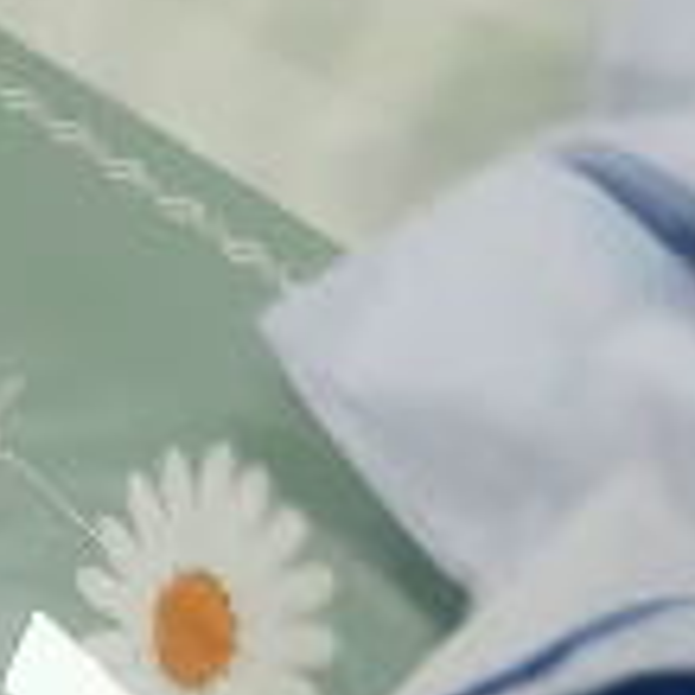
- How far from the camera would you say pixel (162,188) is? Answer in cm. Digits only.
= 55.7
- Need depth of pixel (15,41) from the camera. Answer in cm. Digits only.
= 62.9
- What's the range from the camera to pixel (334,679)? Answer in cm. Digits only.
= 46.6
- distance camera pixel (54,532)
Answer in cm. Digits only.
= 56.9
